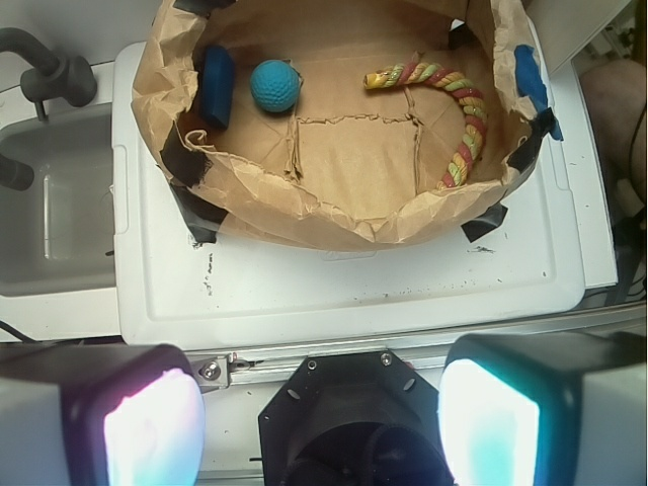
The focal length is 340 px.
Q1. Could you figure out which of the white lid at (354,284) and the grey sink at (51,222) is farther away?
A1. the grey sink

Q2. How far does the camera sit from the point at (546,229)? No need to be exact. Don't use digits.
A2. eleven inches

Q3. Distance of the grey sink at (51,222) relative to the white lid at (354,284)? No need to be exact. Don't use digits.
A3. twelve inches

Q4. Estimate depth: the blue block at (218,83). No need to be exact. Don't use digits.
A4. eleven inches

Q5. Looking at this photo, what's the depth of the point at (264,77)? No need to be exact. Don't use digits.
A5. ten inches

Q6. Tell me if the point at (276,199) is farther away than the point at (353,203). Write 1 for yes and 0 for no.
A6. 0

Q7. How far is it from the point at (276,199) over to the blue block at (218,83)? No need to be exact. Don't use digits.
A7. six inches

